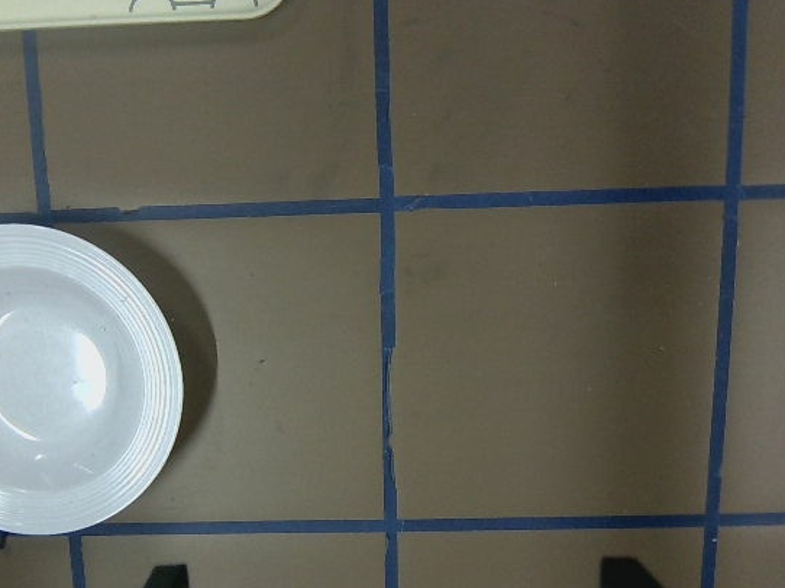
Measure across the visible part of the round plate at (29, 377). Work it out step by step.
Physical span ~ 21.9 cm
Edge pixels: (28, 226), (28, 532)
Span in the image = 532 - 226 = 306 px
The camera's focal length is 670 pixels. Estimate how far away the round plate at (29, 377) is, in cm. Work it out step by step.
Depth = focal length * physical span / span in the image = 670 * 21.9 / 306 = 48.0 cm
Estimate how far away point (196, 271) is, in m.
0.484
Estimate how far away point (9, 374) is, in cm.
49.2
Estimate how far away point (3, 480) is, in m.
0.487
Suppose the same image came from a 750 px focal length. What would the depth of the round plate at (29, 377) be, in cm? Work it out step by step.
Depth = focal length * physical span / span in the image = 750 * 21.9 / 306 = 53.7 cm
